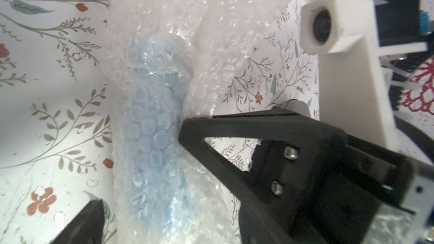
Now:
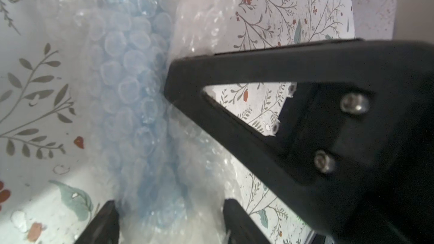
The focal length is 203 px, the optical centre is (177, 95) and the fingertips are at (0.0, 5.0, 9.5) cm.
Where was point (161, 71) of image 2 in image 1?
[178, 125]
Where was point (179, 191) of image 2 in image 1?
[186, 208]
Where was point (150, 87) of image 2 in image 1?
[174, 137]
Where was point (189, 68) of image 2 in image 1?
[196, 126]
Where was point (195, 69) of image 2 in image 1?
[200, 126]
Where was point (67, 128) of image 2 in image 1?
[99, 151]
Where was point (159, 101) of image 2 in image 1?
[176, 146]
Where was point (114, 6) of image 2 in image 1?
[148, 78]
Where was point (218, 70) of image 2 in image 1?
[214, 128]
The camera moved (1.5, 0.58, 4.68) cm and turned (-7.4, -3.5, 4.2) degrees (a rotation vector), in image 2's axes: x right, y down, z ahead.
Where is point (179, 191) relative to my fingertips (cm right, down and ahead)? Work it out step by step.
Same point in image 1: (186, 208)
Lens distortion: small, but non-square pixels can throw off triangulation
Estimated depth ≈ 9.6 cm
Right of the camera ≈ 0.1 cm
Down from the camera ≈ 4.3 cm
From the fingertips = (right, down, depth) - fingertips = (0.1, 4.3, 9.6) - (0.0, 5.0, 9.5) = (0.1, -0.7, 0.1) cm
Is that point where the fingertips would close? yes
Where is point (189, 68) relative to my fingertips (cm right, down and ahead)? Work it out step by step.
Same point in image 1: (196, 126)
Lens distortion: small, but non-square pixels can throw off triangulation
Estimated depth ≈ 8.2 cm
Right of the camera = (x - centre x) · depth / focal length = (189 - 177) · 8.2 / 203 = 0.5 cm
Down from the camera = (y - centre y) · depth / focal length = (68 - 95) · 8.2 / 203 = -1.1 cm
From the fingertips = (right, down, depth) - fingertips = (0.5, -1.1, 8.2) - (0.0, 5.0, 9.5) = (0.5, -6.1, -1.3) cm
Is that point where the fingertips would close? no
